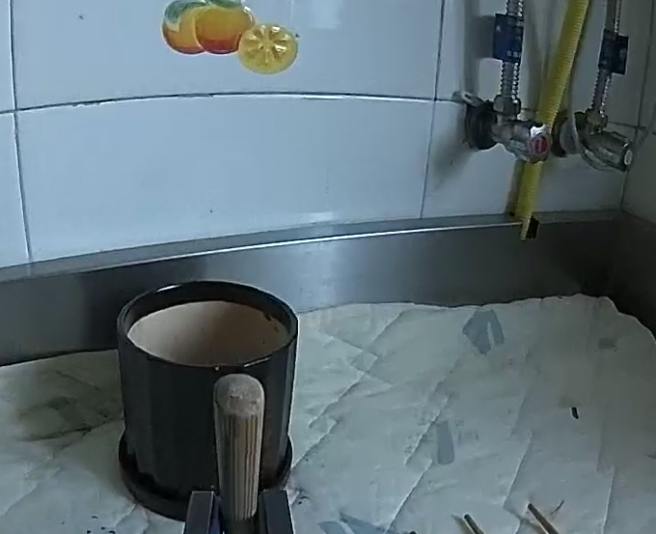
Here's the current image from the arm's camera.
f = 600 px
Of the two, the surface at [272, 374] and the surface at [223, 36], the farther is the surface at [223, 36].
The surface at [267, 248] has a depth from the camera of 17.4 in.
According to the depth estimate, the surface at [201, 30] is 15.0 in from the camera.
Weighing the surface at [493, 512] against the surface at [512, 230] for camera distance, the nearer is the surface at [493, 512].
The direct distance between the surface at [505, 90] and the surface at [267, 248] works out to 9.9 in.
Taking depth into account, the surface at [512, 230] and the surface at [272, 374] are 13.5 in apart.
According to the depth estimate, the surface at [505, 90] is 19.2 in from the camera.
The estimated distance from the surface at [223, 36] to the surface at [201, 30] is 0.7 in.
